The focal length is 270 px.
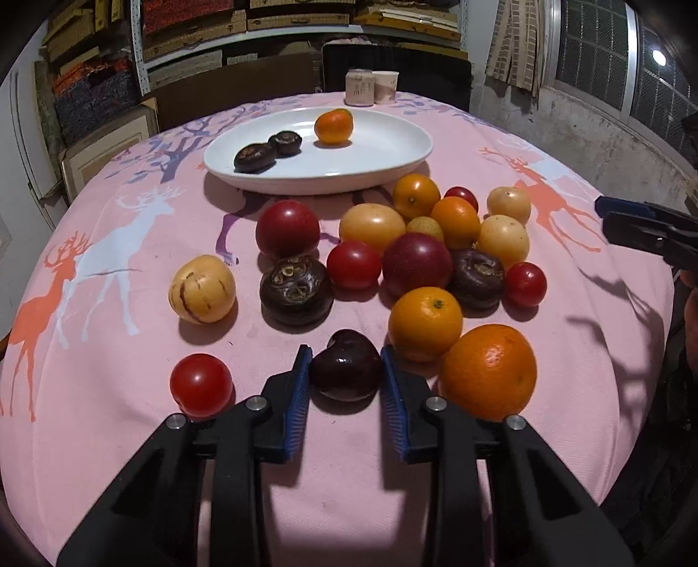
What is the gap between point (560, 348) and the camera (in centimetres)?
12.3

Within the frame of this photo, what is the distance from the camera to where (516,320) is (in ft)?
0.462

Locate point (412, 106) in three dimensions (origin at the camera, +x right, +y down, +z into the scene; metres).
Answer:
(0.157, -0.419, 0.506)

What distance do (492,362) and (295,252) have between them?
4.76 inches

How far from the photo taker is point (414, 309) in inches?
4.40

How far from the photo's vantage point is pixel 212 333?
0.138 m

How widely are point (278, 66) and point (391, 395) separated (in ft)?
4.864

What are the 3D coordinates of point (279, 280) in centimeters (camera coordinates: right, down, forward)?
(-3.4, -0.4, 13.7)

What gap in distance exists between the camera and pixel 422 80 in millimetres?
1178

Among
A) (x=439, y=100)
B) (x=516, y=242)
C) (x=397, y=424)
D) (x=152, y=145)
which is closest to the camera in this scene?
(x=397, y=424)

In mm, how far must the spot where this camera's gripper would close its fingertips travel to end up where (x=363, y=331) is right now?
18

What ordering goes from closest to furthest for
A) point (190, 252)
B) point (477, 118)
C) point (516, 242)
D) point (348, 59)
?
point (516, 242), point (190, 252), point (477, 118), point (348, 59)

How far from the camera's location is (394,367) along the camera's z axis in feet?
0.330

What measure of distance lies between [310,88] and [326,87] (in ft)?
0.308

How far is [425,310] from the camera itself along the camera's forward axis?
0.360ft

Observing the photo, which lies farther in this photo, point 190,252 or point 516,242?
point 190,252

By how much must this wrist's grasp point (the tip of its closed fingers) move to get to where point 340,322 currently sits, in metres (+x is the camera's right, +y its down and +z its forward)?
(-0.002, -0.016, 0.013)

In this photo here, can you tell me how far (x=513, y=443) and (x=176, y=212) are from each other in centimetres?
29.4

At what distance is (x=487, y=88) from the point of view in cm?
120.4

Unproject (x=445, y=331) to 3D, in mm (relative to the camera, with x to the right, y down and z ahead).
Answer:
(42, 18, 106)

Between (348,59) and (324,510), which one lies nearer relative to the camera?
(324,510)

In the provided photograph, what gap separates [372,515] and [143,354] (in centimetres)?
14.6

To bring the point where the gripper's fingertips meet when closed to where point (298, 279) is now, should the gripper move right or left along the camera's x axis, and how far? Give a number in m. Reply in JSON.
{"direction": "left", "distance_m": 0.024}

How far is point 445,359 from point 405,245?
0.063 meters

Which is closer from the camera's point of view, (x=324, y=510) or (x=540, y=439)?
(x=540, y=439)

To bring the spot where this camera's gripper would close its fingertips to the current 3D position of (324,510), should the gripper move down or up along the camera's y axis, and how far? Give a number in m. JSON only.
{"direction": "down", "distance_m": 0.053}

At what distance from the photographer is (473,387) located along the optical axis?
0.084m
